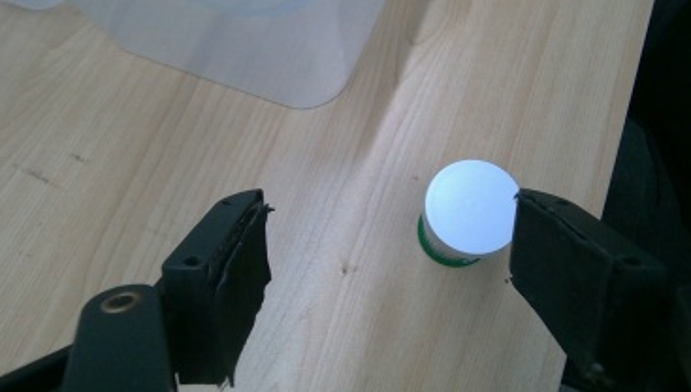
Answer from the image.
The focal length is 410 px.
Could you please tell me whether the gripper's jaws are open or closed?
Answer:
They are open.
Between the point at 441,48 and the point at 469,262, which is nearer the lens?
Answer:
the point at 469,262
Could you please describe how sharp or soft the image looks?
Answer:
The image is slightly soft, but the main things in view are still easy to make out.
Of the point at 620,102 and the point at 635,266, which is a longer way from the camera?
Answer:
the point at 620,102
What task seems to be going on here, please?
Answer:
Picking up a small white-topped container
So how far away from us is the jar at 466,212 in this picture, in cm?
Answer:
16.8 centimeters
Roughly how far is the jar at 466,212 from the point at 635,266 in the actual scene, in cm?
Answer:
10.1 centimeters
